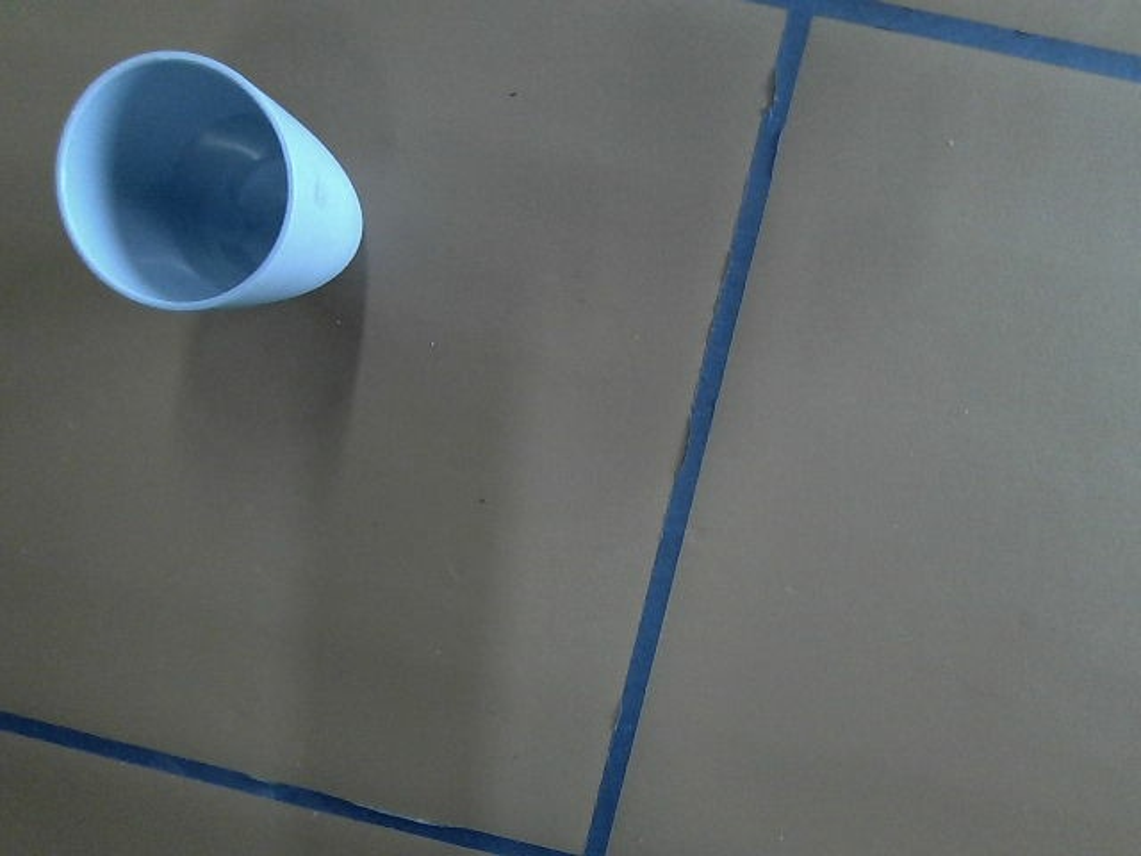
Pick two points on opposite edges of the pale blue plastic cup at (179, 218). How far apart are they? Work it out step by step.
Physical size ≈ 7.9 cm
Edges: (118, 290), (278, 105)
Size in the image = √((278 - 118)² + (290 - 105)²) = 245 px
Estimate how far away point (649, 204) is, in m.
0.35
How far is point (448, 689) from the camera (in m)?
0.38
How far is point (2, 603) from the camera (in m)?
0.39
